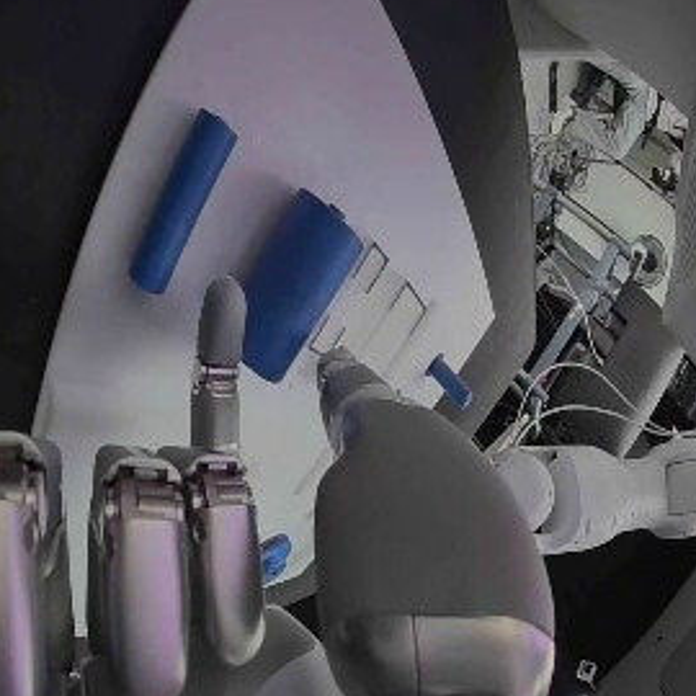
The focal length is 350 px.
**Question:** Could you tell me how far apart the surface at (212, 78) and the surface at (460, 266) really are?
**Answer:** Around 22.9cm.

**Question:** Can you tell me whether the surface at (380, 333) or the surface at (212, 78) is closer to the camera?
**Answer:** The surface at (212, 78).

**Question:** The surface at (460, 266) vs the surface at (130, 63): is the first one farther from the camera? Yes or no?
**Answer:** Yes.

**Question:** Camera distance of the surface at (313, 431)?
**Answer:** Around 25.7cm.

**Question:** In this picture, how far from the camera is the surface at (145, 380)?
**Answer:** Around 13.4cm.

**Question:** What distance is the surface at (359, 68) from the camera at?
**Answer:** Around 13.6cm.

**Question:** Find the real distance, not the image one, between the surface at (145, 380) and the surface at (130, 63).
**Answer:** Around 10.3cm.

